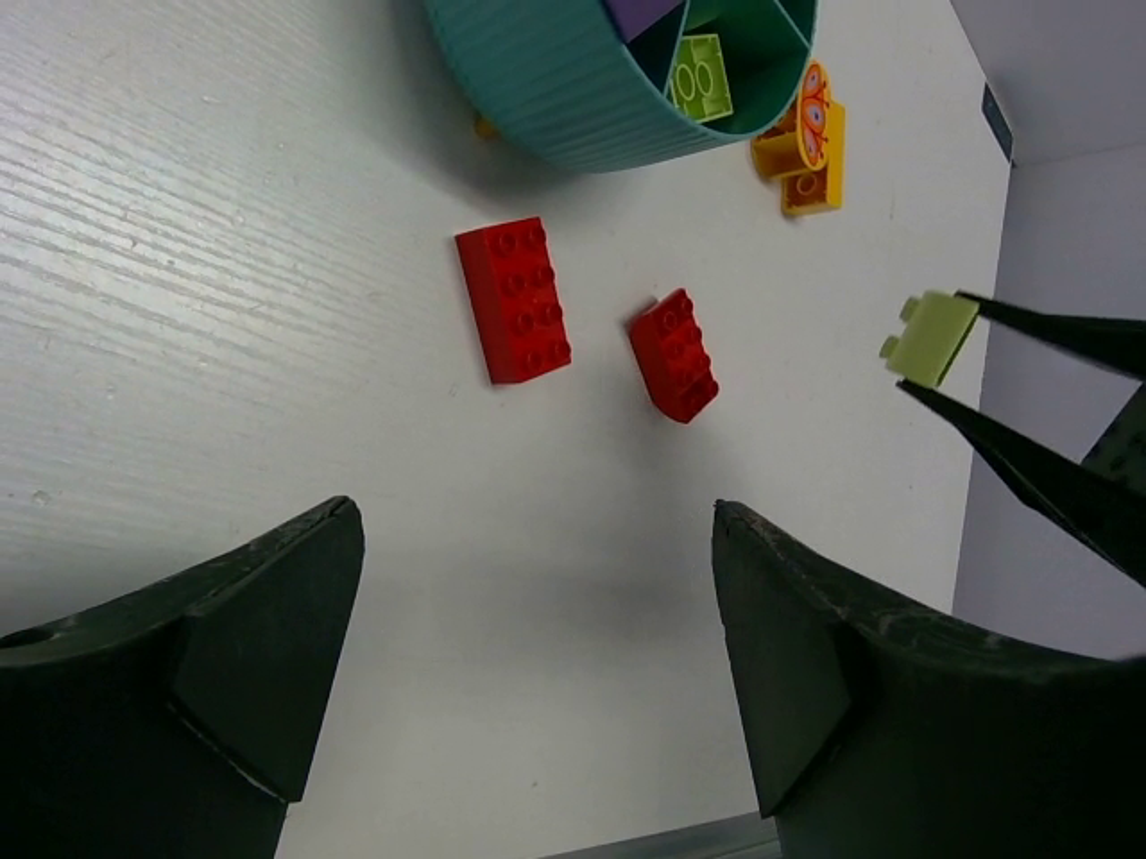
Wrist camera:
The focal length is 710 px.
1. will need to grip the green plastic toy brick at pixel (921,357), how wide is it
Measure in millimetres. Just the number.
23
2. How far from the camera would you say the green plastic toy brick at pixel (921,357) is (millimetres)? Just the number.
255
3. How much distance separates the camera from the round teal divided bowl at pixel (543,67) (millimetres)? Just the number.
231
